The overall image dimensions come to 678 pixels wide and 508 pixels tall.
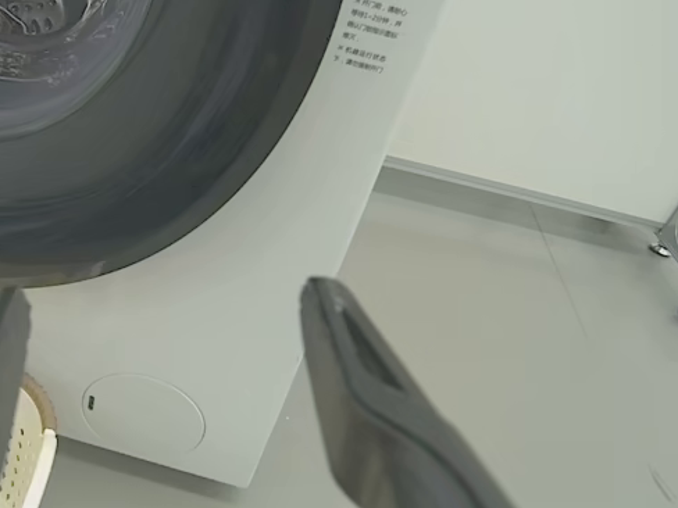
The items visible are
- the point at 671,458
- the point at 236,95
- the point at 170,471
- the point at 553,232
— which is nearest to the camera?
the point at 236,95

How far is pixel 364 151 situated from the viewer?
42.3cm

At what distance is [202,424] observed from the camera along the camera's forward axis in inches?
22.11

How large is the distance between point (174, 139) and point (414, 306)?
632mm

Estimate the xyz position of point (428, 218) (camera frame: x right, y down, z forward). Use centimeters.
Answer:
(13.6, -5.6, 116.8)

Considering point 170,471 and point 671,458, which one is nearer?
point 170,471

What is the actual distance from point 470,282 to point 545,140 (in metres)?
0.256

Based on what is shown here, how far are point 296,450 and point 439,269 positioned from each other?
0.431 metres

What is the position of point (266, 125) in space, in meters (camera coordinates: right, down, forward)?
(-0.037, -0.066, 0.358)

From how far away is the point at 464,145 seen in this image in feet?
3.689

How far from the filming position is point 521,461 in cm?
80.0

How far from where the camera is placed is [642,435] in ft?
2.954

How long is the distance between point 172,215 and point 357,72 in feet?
0.428

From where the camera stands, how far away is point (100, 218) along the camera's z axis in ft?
1.294

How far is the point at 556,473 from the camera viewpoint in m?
0.802

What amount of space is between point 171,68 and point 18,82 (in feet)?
0.467

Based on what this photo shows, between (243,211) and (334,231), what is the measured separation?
5.8cm

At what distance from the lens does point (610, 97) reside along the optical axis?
109.8cm

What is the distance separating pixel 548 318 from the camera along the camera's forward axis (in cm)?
104.1

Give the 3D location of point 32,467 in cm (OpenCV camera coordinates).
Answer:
(-20.8, 15.0, 45.3)

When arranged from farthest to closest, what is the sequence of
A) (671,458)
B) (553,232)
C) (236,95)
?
(553,232) > (671,458) > (236,95)

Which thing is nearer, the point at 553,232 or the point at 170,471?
the point at 170,471
